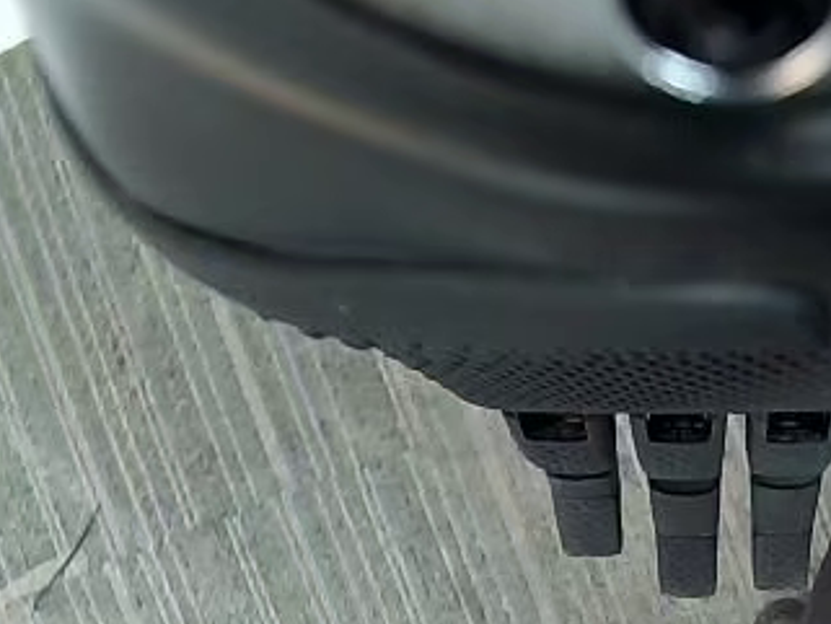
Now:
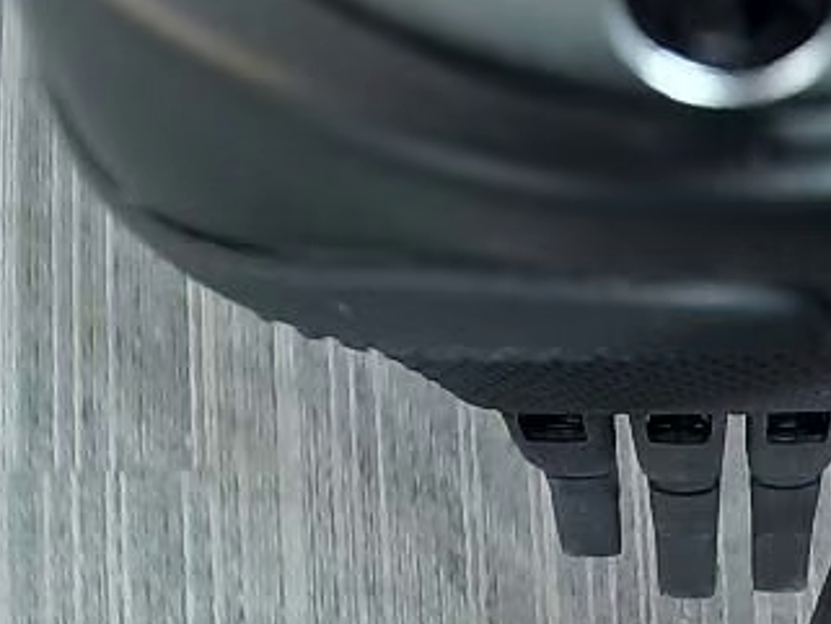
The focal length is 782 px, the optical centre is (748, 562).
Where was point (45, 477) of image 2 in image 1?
[313, 489]
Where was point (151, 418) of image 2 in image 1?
[366, 418]
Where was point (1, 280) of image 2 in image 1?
[226, 346]
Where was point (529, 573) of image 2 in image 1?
hidden
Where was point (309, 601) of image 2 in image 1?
[528, 530]
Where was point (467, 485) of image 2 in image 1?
hidden
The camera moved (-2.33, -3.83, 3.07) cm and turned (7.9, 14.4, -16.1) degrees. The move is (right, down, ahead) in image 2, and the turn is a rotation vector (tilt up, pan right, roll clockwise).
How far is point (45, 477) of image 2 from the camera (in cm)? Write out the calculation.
In image 1: (313, 489)
Lens distortion: small
Without the rotation = (313, 489) rotated by (-7.9, -14.4, 16.1) degrees = (51, 423)
Disparity in y = 423 − 477 = -54 px
Pixels from centre = 423 − 562 = -139 px
Depth = (focal length × move down − pixels from centre × move ahead) ÷ disparity = (782 × (-3.83) − (-139) × 3.07) ÷ (-54) = (-2995.06 − (-426.73)) ÷ (-54) = -2568.33 ÷ (-54) = 47.6 cm
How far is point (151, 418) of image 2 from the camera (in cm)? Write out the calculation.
In image 1: (366, 418)
Lens distortion: small
Without the rotation = (366, 418) rotated by (-7.9, -14.4, 16.1) degrees = (152, 369)
Disparity in y = 369 − 418 = -49 px
Pixels from centre = 369 − 562 = -193 px
Depth = (focal length × move down − pixels from centre × move ahead) ÷ disparity = (782 × (-3.83) − (-193) × 3.07) ÷ (-49) = (-2995.06 − (-592.51)) ÷ (-49) = -2402.55 ÷ (-49) = 49.0 cm
